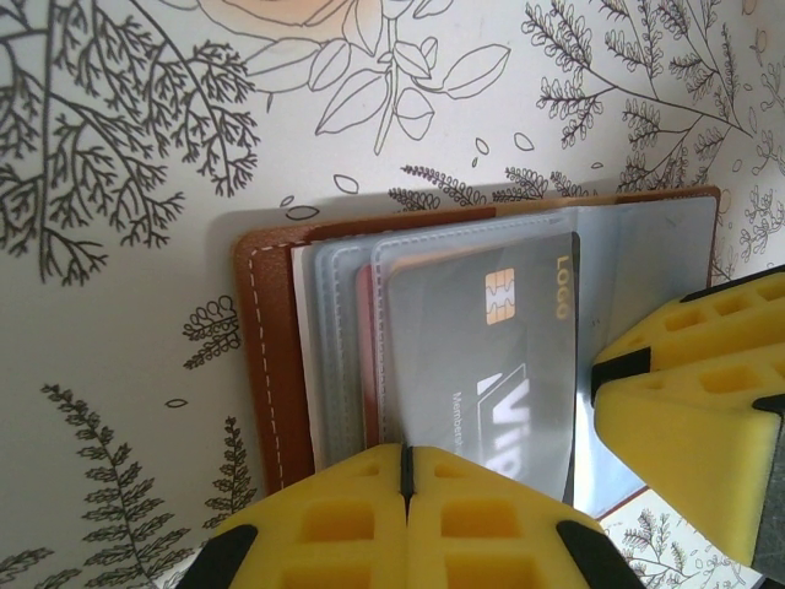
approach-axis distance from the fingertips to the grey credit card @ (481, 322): 1.8 cm
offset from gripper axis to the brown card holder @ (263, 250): Left: 2.4 cm; up: 4.3 cm
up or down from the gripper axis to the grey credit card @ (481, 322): Up
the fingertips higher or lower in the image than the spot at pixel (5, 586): Higher
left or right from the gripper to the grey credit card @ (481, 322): Right
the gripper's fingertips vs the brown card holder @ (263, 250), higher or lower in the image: Lower
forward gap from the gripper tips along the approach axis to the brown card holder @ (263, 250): 0.7 cm
